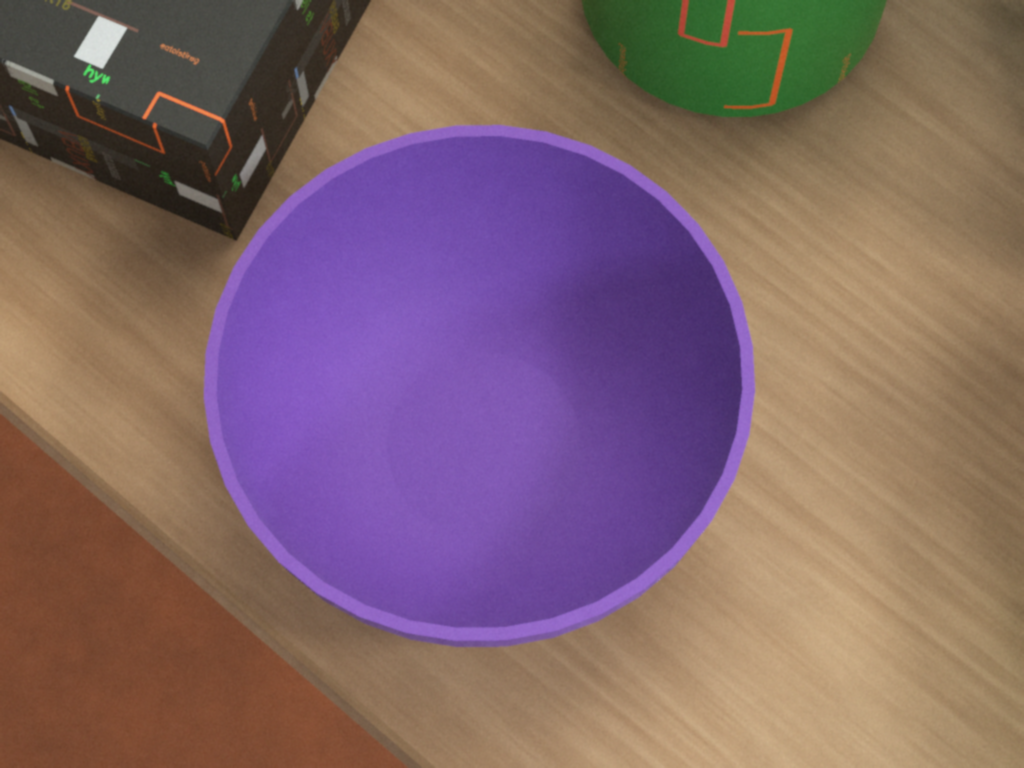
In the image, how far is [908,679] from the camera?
0.518m

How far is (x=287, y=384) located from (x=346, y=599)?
77 millimetres

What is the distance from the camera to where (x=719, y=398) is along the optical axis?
0.503m

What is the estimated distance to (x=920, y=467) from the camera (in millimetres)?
537

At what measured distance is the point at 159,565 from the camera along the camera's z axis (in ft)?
4.823

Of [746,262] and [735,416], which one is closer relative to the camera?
[735,416]

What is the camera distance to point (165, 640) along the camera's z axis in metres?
1.451

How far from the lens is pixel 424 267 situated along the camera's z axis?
1.767ft

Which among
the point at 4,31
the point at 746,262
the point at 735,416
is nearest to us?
the point at 735,416

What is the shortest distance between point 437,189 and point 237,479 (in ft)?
0.316

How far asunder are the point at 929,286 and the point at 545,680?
14.9cm

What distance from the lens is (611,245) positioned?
52.6cm

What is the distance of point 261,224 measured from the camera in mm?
562

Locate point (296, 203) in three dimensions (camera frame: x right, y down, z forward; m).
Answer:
(-0.052, -0.044, 0.501)

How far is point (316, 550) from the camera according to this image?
50.2cm

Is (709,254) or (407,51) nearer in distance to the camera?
(709,254)

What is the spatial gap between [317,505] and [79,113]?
4.62 inches

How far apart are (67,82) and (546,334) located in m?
0.139

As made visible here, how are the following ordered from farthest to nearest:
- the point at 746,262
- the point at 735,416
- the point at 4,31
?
1. the point at 746,262
2. the point at 4,31
3. the point at 735,416

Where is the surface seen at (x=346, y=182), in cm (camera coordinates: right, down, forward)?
(-4.1, -5.0, 50.8)

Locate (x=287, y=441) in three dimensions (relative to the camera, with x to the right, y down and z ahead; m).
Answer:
(-0.057, 0.014, 0.519)

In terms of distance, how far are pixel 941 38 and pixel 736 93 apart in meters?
0.070
